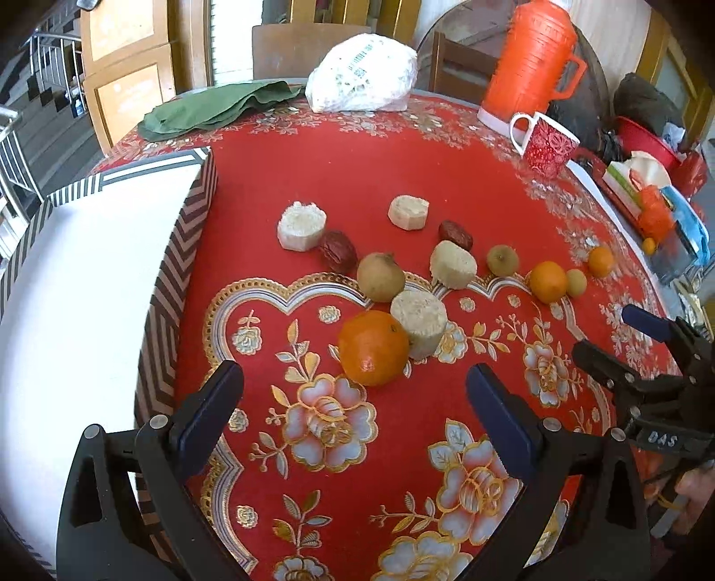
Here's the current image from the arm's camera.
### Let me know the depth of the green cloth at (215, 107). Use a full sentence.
The camera sees the green cloth at (215, 107) at a depth of 0.273 m.

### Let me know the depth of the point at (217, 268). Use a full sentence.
The camera sees the point at (217, 268) at a depth of 0.164 m.

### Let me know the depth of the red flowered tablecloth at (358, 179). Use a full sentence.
The camera sees the red flowered tablecloth at (358, 179) at a depth of 0.235 m.

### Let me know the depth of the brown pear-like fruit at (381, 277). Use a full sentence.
The camera sees the brown pear-like fruit at (381, 277) at a depth of 0.150 m.

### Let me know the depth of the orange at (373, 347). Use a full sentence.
The camera sees the orange at (373, 347) at a depth of 0.116 m.

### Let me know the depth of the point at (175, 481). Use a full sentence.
The camera sees the point at (175, 481) at a depth of 0.043 m.

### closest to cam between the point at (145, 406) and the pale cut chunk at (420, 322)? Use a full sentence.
Checking the point at (145, 406) against the pale cut chunk at (420, 322), the one with less depth is the point at (145, 406).

